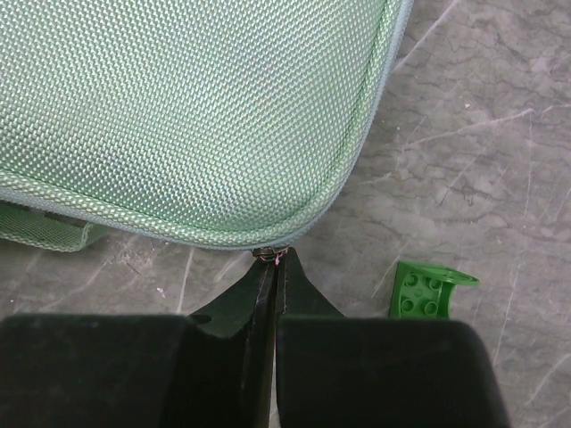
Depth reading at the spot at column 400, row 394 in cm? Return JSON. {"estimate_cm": 2.9}
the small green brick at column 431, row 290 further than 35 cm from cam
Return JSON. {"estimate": false}
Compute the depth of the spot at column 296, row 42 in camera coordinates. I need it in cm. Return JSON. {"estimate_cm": 10.6}
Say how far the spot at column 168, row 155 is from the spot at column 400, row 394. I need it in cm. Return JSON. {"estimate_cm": 9.7}
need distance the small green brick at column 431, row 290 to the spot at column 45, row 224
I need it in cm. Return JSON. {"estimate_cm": 21.5}
